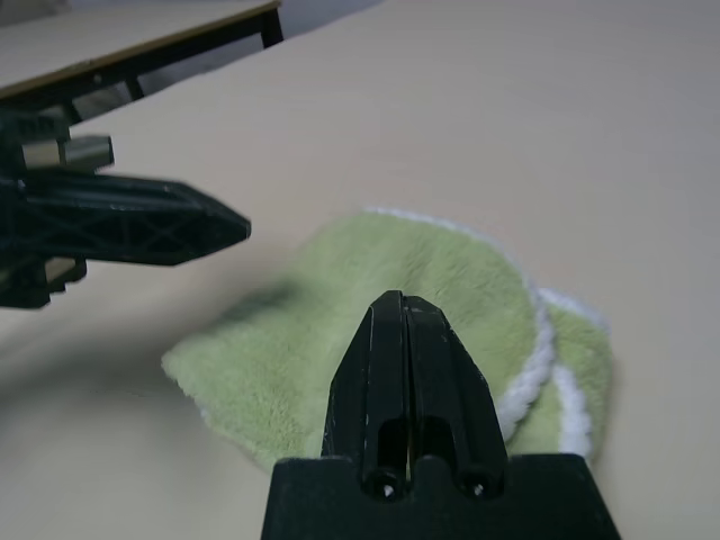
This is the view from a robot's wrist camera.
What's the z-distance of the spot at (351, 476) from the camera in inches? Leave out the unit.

2.4

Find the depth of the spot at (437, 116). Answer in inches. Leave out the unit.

18.4

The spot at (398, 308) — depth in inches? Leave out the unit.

4.2

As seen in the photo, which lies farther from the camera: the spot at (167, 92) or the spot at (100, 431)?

spot at (167, 92)

